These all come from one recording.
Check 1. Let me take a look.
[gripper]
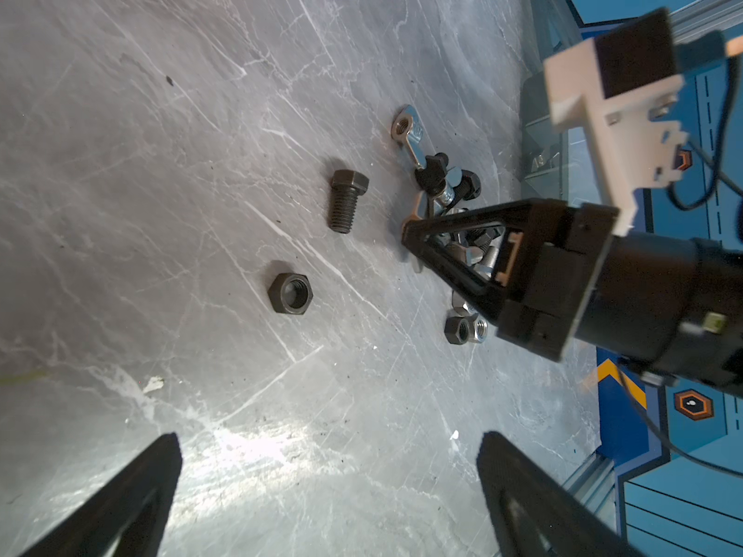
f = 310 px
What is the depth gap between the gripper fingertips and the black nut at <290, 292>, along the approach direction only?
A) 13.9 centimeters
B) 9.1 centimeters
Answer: B
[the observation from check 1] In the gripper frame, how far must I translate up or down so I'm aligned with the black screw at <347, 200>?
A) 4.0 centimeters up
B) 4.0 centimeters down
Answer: A
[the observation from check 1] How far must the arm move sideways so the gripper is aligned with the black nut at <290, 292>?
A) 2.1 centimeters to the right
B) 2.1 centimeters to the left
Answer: B
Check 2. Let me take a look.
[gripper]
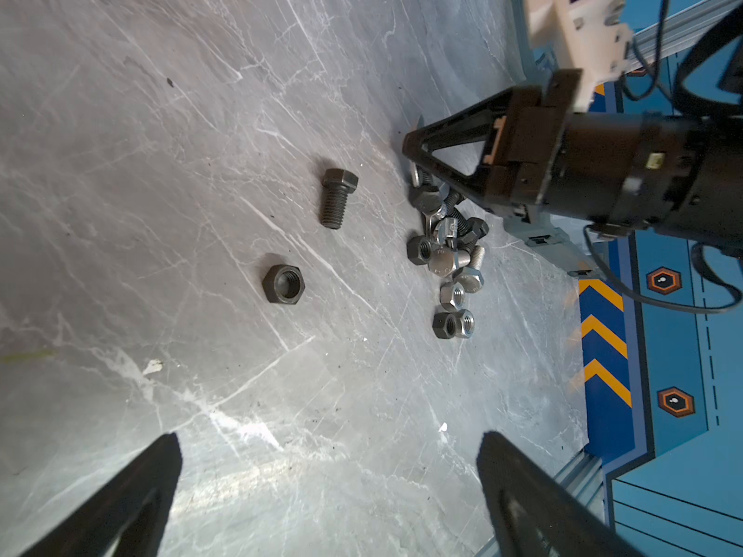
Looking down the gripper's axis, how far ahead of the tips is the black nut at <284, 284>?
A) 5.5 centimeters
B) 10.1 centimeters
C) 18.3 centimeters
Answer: B
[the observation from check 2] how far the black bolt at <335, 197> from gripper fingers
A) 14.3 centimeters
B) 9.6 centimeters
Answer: A
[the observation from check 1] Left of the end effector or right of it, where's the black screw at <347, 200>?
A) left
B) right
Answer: B
